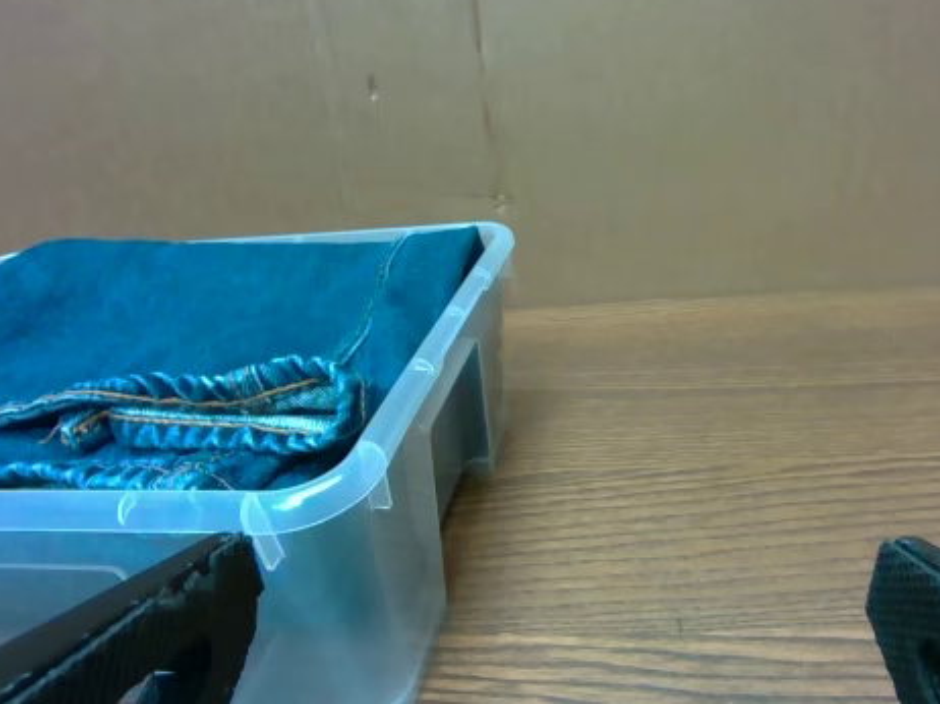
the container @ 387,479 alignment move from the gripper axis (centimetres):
left 6, down 7
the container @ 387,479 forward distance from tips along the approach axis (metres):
0.12
